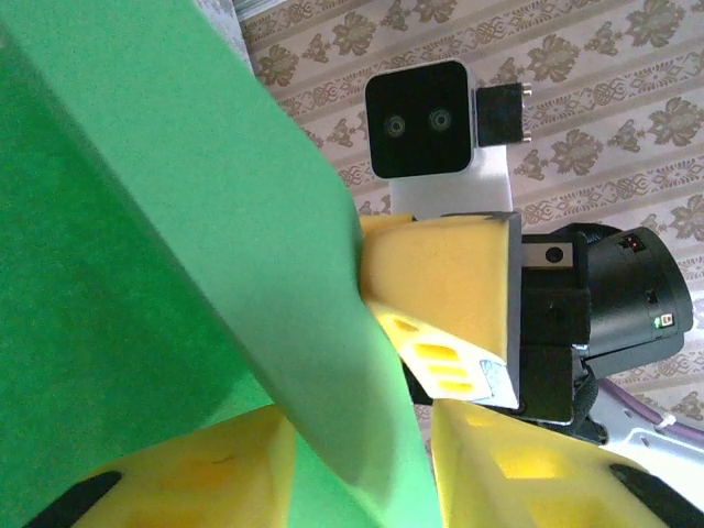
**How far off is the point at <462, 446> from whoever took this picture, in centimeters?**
7.0 cm

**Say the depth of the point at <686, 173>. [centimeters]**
58.3 cm

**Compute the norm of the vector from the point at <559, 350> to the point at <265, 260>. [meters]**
0.109 m

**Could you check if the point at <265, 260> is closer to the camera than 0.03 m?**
no

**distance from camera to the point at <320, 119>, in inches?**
27.8 in

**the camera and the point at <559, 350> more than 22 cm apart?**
no

